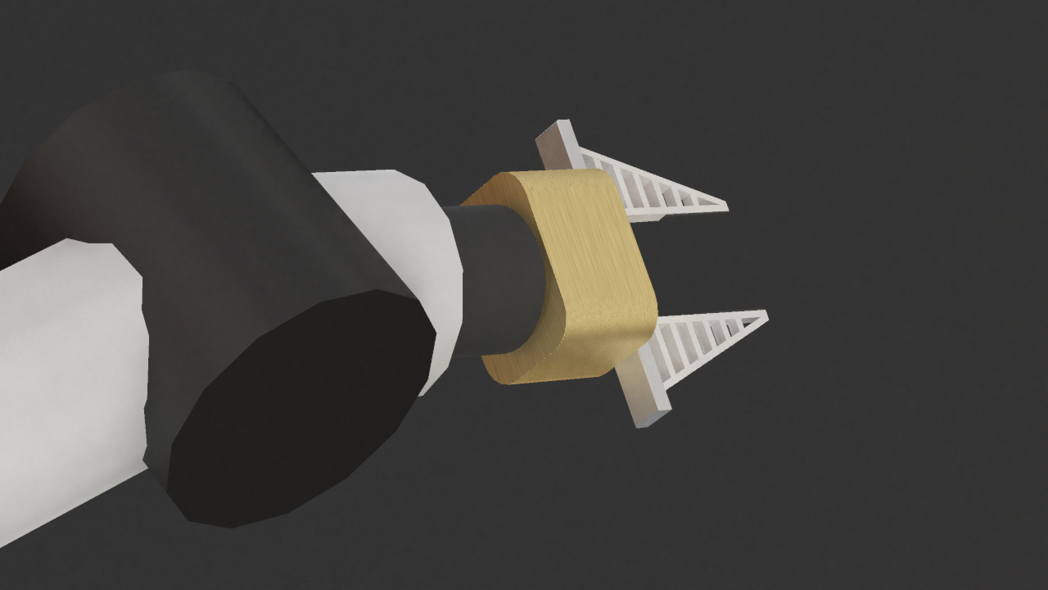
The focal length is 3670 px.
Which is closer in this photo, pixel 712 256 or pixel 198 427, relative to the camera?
pixel 198 427

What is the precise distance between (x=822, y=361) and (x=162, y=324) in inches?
48.78

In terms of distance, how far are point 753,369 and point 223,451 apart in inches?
47.60

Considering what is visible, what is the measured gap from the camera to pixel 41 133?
2.419 m

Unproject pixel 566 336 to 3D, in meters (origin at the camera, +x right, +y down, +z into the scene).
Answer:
(0.014, 0.013, 1.189)

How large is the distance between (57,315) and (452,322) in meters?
0.135

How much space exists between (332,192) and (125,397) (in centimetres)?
10.3

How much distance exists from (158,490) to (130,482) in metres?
0.019

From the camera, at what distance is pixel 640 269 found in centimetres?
121.4

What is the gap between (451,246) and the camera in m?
1.154

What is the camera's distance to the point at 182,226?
43.16 inches

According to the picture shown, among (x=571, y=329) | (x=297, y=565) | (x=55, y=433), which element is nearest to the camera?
(x=55, y=433)

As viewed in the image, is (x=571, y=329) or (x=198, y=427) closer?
(x=198, y=427)

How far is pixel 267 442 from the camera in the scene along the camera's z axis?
43.83 inches

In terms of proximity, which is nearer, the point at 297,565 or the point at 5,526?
the point at 5,526

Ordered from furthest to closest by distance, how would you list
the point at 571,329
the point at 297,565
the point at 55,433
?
the point at 297,565 > the point at 571,329 > the point at 55,433

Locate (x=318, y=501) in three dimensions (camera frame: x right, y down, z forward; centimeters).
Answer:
(-12.5, 12.6, 224.1)

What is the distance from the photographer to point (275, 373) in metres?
1.090

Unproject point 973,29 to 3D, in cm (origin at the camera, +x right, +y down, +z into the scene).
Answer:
(30.0, -17.7, 244.4)

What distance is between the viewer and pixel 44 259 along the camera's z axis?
3.618 feet

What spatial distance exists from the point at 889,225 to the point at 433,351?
1.225 metres

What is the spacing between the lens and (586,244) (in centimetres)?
120.5

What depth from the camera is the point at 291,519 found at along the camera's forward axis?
7.330 feet
